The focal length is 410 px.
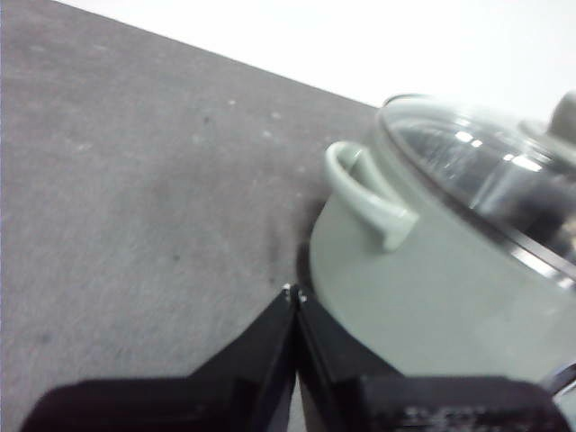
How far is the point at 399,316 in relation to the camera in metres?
0.23

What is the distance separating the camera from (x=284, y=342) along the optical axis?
0.10 m

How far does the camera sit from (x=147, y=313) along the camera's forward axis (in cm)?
25.6

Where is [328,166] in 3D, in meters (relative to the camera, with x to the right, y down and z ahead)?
(0.019, -0.028, 0.227)

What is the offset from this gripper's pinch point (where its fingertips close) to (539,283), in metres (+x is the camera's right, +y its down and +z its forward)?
(0.108, 0.003, 0.048)

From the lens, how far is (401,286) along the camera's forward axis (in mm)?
221

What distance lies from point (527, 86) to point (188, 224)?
0.76m

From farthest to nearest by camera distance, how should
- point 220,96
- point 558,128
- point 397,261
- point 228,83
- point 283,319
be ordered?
point 228,83 → point 220,96 → point 558,128 → point 397,261 → point 283,319

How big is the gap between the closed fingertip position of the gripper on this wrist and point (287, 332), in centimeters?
3.0

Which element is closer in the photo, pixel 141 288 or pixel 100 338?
pixel 100 338

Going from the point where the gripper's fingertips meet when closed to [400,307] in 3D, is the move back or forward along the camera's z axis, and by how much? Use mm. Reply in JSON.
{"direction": "forward", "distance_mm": 92}

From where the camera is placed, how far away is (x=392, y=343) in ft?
0.76

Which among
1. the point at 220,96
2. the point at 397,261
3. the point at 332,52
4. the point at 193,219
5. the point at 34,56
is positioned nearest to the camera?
the point at 397,261

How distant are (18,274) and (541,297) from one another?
0.925 ft

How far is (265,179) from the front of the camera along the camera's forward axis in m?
0.43

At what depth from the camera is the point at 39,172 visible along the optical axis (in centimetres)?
32.1

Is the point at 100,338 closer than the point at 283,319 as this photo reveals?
No

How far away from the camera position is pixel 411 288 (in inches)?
8.55

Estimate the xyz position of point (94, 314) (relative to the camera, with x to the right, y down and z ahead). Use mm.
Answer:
(-118, 58, 242)

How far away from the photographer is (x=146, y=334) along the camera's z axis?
0.24m

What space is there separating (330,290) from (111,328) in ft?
0.45

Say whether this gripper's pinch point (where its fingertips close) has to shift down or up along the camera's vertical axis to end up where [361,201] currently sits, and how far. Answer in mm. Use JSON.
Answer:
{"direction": "up", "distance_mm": 35}

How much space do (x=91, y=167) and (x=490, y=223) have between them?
1.015 ft

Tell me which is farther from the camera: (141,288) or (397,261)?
(141,288)

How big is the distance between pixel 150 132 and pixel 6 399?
292 millimetres

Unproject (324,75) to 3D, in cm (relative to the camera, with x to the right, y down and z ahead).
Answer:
(5.4, -25.9, 75.0)

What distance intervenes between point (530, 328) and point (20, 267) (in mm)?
283
